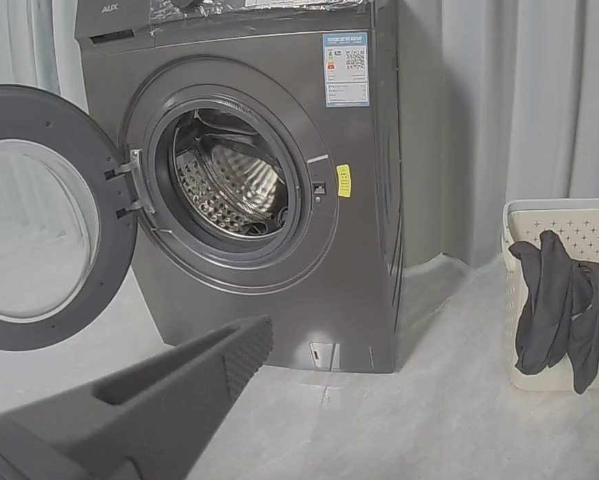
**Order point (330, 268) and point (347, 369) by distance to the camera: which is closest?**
point (330, 268)

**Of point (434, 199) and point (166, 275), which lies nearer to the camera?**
point (166, 275)

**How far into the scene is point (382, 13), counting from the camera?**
around 521 mm

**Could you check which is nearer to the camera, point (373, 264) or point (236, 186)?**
point (373, 264)

